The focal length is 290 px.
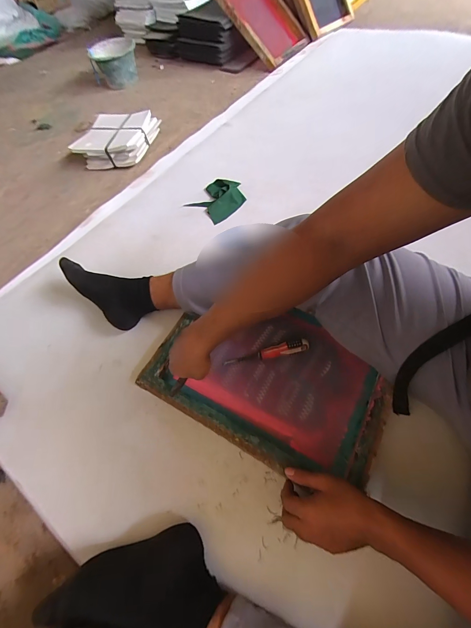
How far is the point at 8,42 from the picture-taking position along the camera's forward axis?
1.568m

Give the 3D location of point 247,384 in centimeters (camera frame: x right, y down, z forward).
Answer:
(2.5, 14.6, 59.1)

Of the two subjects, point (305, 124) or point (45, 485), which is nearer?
point (45, 485)

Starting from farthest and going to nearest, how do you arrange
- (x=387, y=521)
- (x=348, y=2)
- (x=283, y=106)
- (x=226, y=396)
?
(x=348, y=2), (x=283, y=106), (x=226, y=396), (x=387, y=521)

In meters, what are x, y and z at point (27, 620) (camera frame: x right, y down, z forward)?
(-0.322, 0.475, 0.442)

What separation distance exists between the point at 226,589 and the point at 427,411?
0.434 meters

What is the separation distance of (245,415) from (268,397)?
57 millimetres

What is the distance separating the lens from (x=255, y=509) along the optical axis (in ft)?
1.562

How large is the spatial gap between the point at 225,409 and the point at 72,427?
304mm

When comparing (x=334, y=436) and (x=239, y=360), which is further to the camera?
(x=239, y=360)

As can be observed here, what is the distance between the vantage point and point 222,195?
0.852 meters

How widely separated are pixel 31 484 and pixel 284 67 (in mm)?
1663

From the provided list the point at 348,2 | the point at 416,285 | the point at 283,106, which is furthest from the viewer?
the point at 348,2

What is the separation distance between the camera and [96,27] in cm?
166.4

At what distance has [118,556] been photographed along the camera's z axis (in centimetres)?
44.0

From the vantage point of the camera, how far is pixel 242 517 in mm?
469

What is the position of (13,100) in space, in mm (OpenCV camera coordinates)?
(-969, -930, 1242)

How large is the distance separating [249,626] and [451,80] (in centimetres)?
216.2

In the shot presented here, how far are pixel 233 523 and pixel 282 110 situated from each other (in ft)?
4.774

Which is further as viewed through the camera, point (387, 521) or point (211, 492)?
point (211, 492)

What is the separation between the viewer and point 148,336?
66.2cm

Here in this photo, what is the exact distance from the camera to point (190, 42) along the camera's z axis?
4.501 feet

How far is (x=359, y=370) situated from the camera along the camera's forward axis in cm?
57.5
